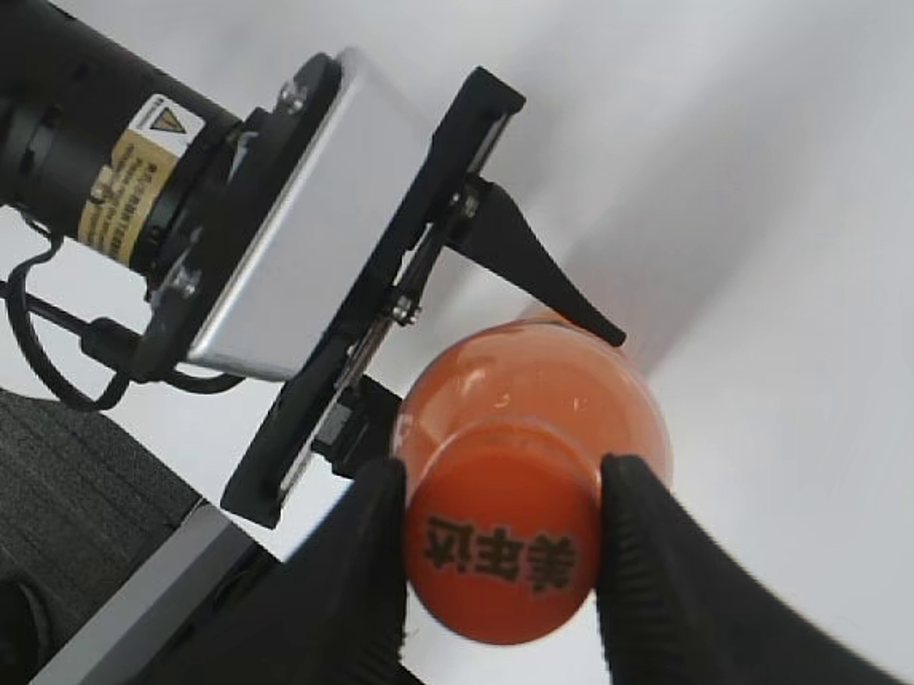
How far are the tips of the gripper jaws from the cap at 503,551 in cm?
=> 1.4cm
